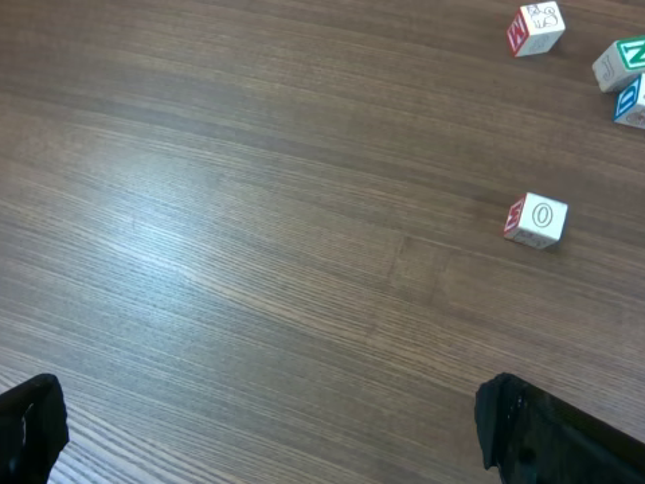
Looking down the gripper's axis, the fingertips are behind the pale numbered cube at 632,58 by 325 mm.
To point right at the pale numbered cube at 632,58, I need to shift 298 mm right and 52 mm up.
